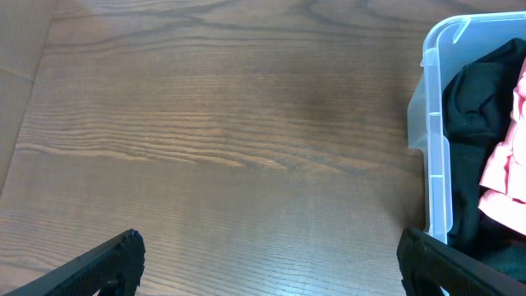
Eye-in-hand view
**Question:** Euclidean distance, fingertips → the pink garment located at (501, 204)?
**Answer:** My estimate: 244 millimeters.

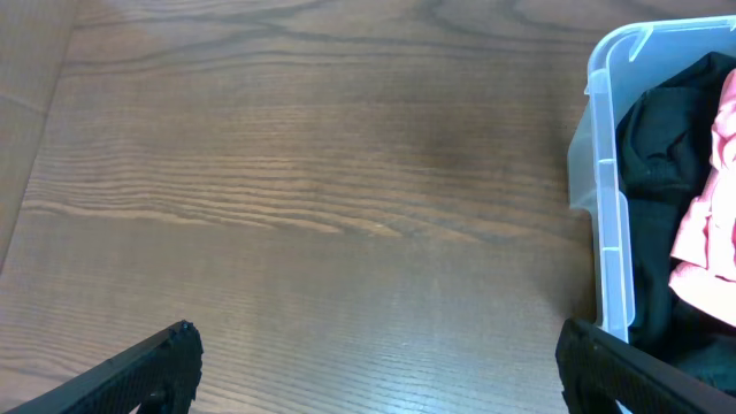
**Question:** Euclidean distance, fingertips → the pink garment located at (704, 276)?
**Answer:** My estimate: 244 millimeters.

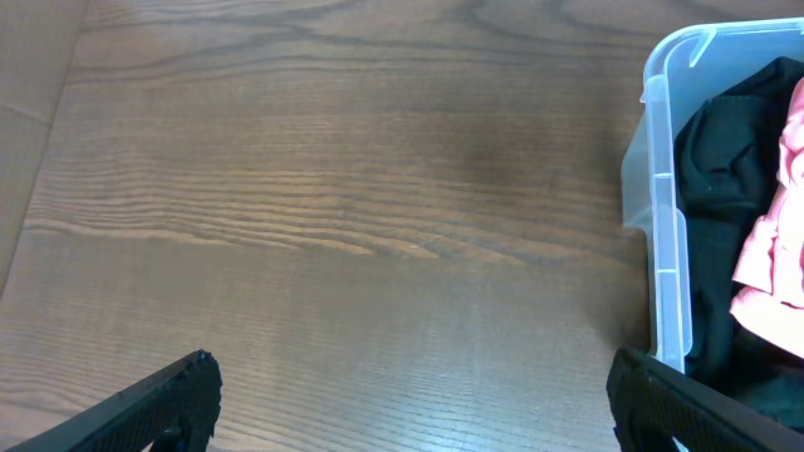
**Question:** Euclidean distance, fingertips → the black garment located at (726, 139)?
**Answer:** My estimate: 267 millimeters.

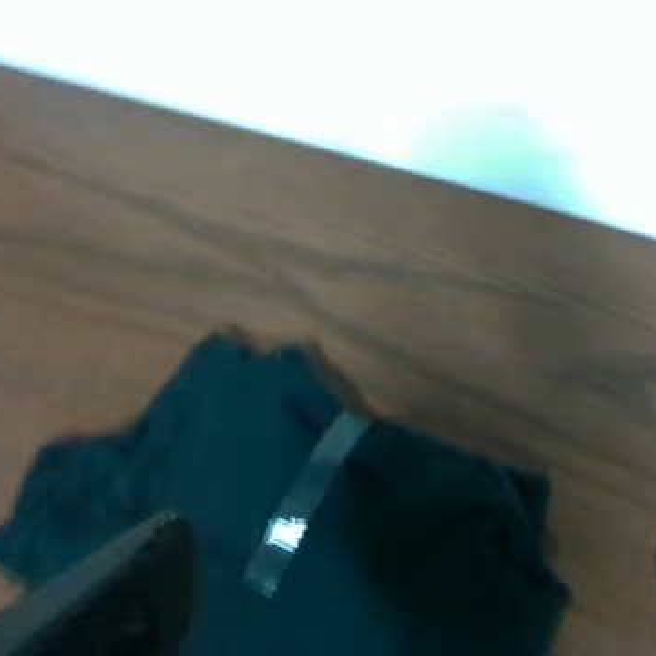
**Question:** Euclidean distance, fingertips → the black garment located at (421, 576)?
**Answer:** My estimate: 143 millimeters.

